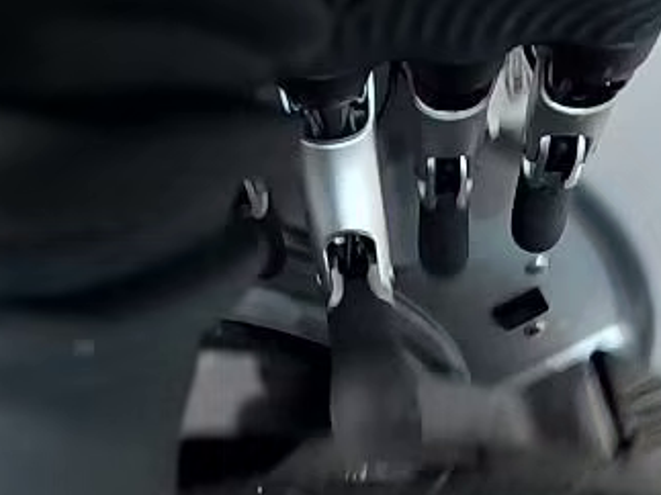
What's the camera depth reading for the spot at pixel (598, 97)? Answer in a sentence.
The camera's distance to the spot at pixel (598, 97) comes out to 12.0 cm.
In terms of distance from the camera, does the spot at pixel (314, 240) exceed the spot at pixel (203, 213)?
Yep
How far away from the viewer does the spot at pixel (649, 11) sit? Answer in a sentence.
The spot at pixel (649, 11) is at a depth of 8.8 cm.
